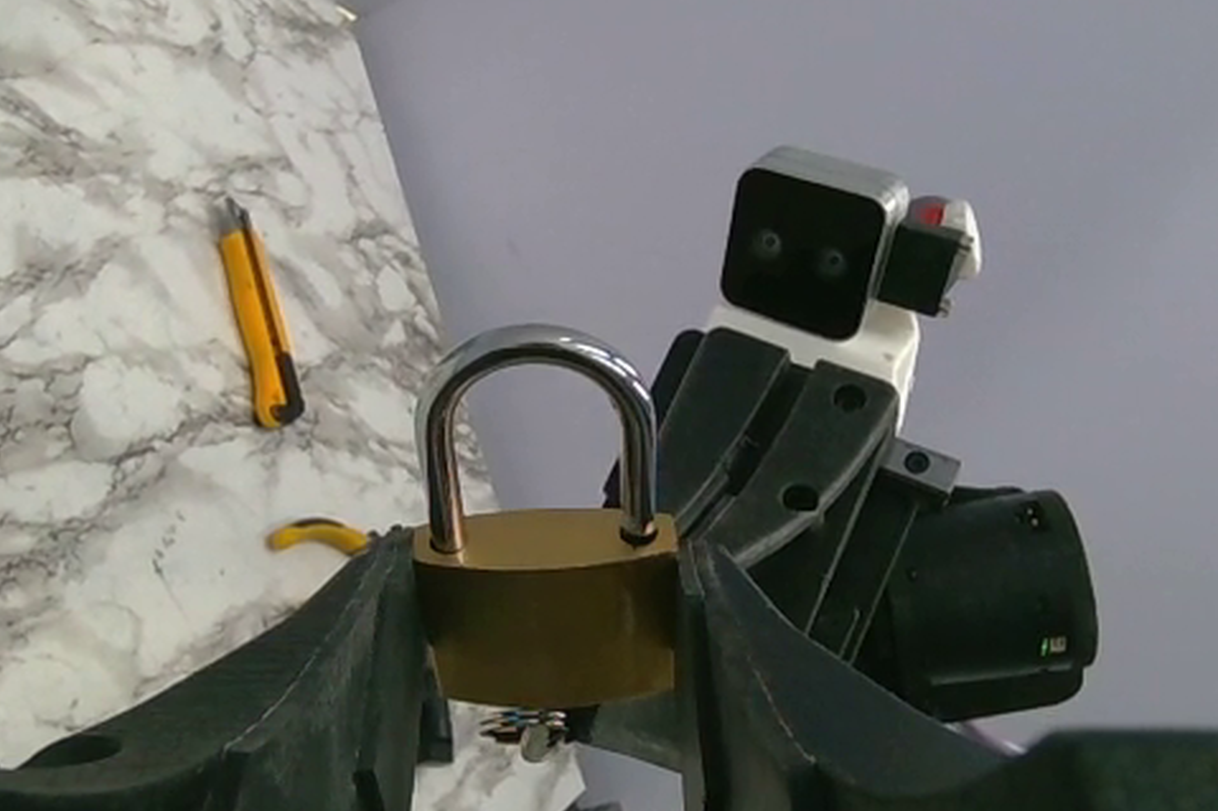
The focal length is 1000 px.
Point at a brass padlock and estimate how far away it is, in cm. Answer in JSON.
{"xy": [547, 603], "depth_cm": 13.0}
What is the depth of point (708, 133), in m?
0.821
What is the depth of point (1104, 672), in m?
0.732
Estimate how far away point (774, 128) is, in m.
0.804
